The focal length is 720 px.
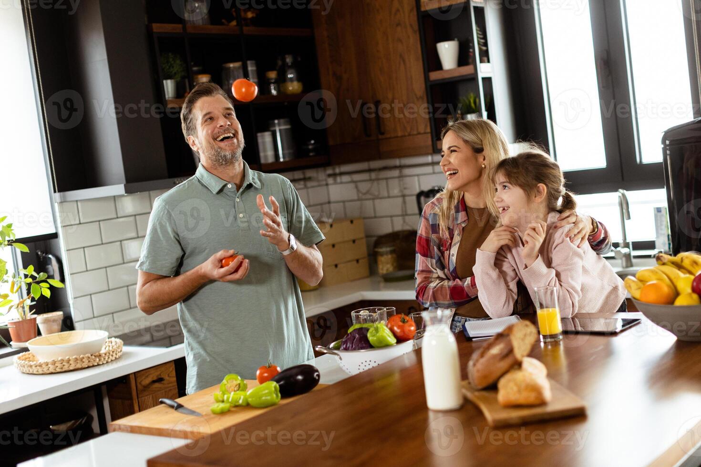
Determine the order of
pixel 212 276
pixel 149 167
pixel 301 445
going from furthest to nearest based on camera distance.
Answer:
1. pixel 149 167
2. pixel 212 276
3. pixel 301 445

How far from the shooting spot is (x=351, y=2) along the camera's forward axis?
165 inches

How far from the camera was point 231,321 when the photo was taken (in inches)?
91.7

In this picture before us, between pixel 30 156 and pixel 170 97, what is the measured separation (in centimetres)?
70

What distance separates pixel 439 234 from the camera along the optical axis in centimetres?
248

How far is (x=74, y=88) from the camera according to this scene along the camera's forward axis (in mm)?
3404

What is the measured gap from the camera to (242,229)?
7.78 ft

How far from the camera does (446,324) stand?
1370mm

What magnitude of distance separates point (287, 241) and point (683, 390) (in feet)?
4.00

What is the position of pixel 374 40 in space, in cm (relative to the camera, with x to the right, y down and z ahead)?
(14, -111, 413)

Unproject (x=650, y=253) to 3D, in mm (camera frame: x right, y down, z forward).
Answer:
(1559, 105, 3729)

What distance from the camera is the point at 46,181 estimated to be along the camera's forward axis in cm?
338

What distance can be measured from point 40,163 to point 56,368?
1.10 meters

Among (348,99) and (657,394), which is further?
(348,99)

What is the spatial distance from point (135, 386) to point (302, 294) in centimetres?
142

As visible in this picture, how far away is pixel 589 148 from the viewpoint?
158 inches

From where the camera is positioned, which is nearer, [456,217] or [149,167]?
[456,217]

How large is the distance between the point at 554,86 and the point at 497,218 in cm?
194

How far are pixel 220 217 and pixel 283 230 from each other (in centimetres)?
28

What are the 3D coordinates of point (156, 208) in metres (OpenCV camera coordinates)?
(-0.63, -0.08, 2.34)

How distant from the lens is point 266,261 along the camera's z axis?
2387 millimetres

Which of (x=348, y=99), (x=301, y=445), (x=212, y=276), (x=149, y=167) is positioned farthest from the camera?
(x=348, y=99)
